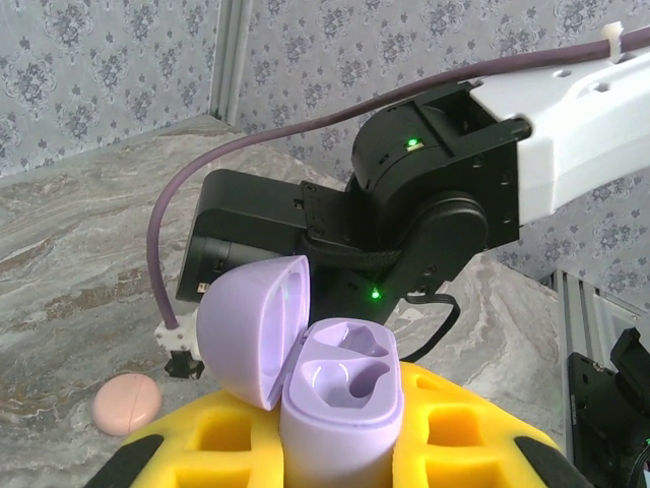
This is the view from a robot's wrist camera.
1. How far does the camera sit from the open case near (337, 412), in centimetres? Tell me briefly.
The camera is separated from the open case near (337, 412) by 6.0 centimetres.
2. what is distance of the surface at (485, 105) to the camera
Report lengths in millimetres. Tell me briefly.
From the lens, the surface at (485, 105) is about 182 millimetres away.
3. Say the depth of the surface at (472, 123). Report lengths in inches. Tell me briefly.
The z-distance from the camera to the surface at (472, 123) is 7.3 inches.
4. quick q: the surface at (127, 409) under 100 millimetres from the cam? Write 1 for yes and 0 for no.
0
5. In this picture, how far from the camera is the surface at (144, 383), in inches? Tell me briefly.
The depth of the surface at (144, 383) is 12.8 inches.
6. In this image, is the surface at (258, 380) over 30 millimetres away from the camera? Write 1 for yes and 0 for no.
1
